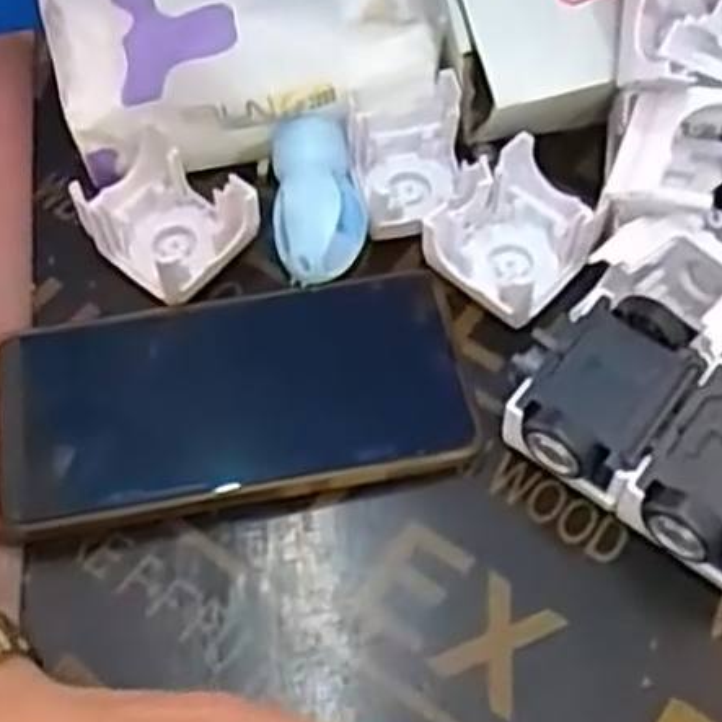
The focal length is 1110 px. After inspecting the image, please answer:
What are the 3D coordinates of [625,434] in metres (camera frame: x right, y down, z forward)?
(0.081, 0.021, 0.344)

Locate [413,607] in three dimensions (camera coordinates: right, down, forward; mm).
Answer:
(16, 76, 359)

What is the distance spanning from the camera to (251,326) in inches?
15.74

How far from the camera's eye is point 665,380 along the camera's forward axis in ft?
1.160

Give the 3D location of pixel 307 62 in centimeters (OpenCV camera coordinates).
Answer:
(-2.0, -11.3, 40.8)

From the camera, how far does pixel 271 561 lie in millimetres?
366

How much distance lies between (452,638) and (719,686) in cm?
8.1

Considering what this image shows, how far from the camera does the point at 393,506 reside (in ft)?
1.234

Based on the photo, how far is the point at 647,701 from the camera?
13.56 inches

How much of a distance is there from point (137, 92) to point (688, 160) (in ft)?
0.676

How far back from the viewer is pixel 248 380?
1.289ft

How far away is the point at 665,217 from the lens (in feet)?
1.260

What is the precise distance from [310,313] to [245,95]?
3.41 inches

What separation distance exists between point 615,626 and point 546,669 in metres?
0.026

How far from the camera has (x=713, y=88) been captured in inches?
14.38

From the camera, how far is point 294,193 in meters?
0.414
